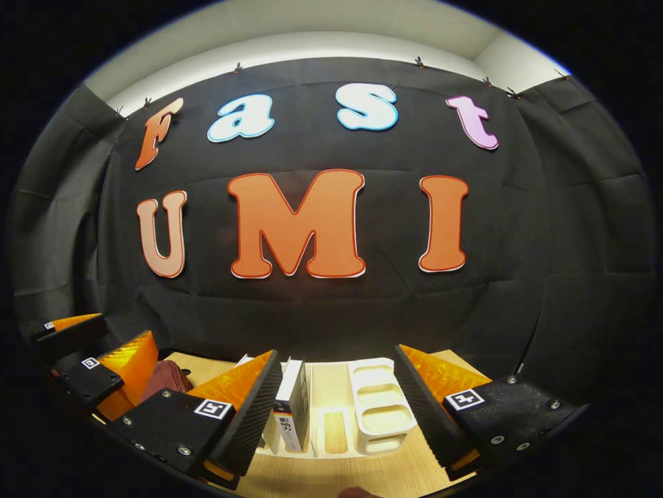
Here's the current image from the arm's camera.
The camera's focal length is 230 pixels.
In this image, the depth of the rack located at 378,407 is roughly 28.0 cm.
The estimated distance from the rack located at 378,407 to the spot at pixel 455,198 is 58.9 cm.
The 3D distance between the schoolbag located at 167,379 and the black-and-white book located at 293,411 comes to 39.0 cm.
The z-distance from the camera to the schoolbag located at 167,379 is 34.8 cm.
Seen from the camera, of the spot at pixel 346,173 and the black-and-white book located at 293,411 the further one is the spot at pixel 346,173.
